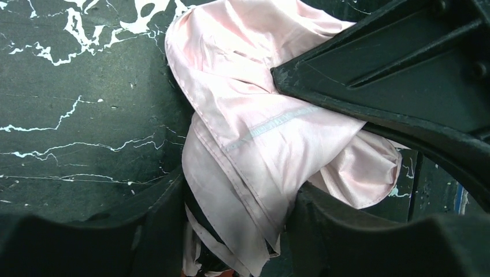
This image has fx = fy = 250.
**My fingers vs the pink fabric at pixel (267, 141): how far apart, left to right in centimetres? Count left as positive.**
-1.4

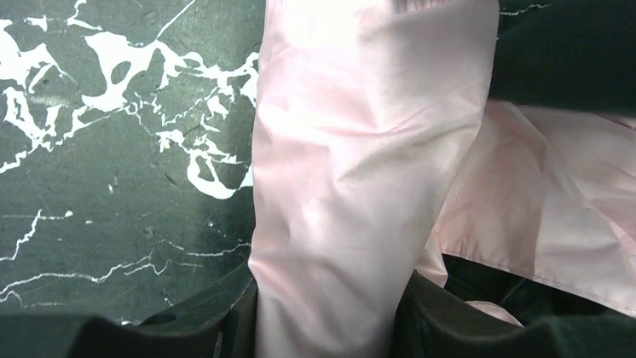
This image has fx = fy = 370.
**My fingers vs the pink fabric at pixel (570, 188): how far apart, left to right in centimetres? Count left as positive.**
-10.8

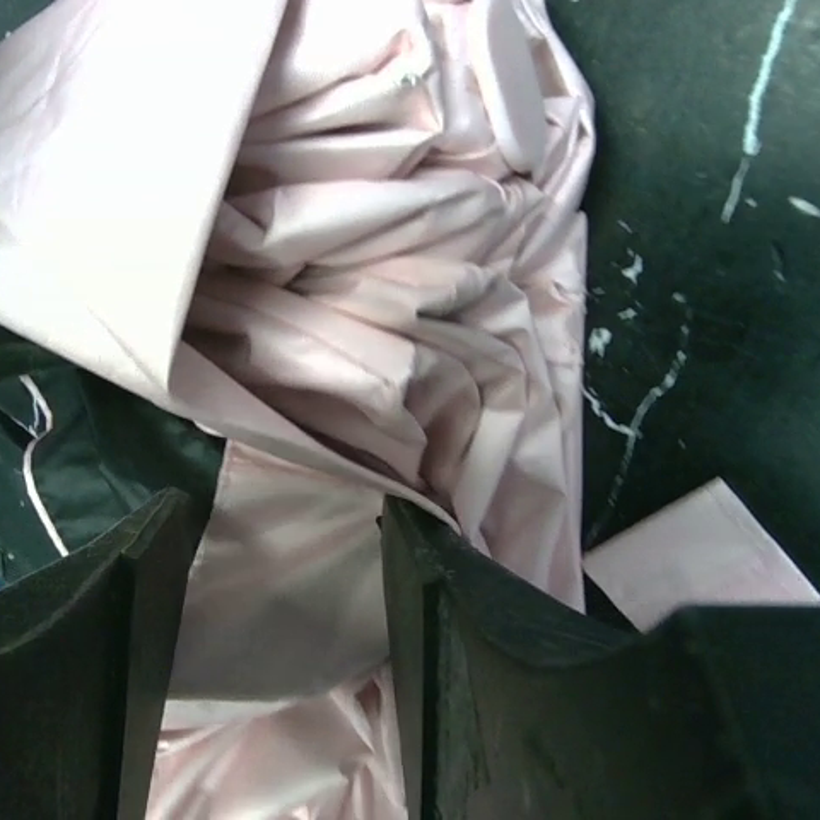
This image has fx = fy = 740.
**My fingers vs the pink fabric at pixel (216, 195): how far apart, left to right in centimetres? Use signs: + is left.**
+0.5

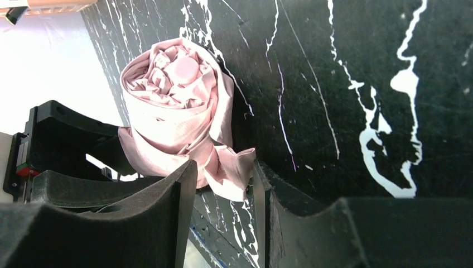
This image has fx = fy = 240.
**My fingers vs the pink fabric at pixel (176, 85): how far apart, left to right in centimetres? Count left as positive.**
+2.6

